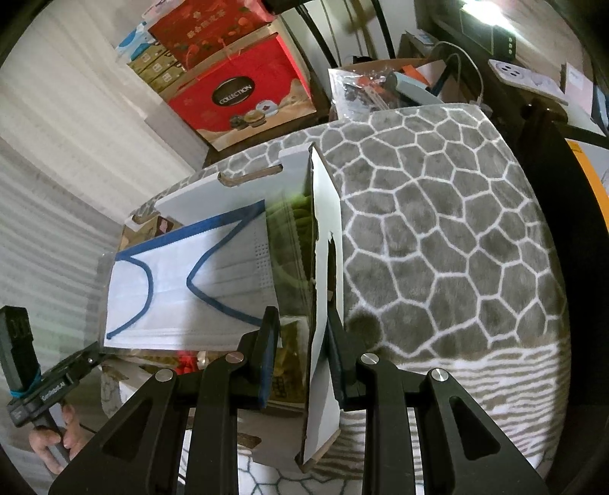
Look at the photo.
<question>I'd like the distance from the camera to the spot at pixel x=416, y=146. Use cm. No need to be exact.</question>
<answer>~18 cm</answer>
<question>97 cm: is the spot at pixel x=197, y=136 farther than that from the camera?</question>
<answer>No</answer>
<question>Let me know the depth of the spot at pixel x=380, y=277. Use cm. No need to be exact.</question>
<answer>~15 cm</answer>
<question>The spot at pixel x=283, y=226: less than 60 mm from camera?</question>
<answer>No</answer>
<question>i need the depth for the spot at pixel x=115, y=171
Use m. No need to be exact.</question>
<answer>~0.38 m</answer>
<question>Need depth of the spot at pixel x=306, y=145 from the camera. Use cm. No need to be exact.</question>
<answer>~14 cm</answer>
